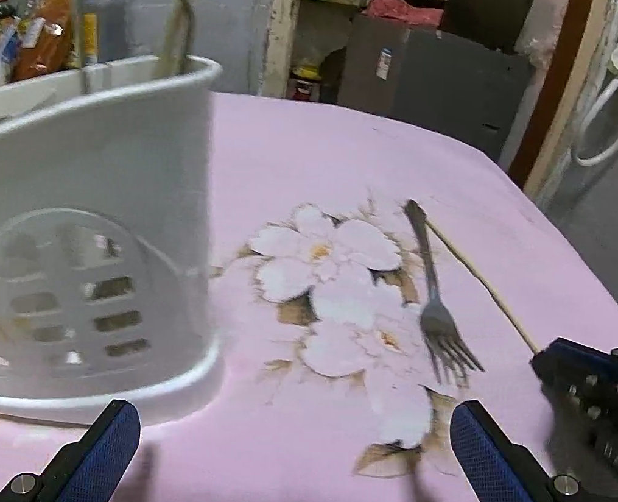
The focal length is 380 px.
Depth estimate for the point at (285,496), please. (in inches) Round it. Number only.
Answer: 5
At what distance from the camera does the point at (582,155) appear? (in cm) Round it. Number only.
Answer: 76
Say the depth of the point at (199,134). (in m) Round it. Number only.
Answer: 0.09
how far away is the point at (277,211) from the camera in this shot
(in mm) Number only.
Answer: 263
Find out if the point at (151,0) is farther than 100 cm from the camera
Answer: No
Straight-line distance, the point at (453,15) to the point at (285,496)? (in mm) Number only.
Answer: 1681
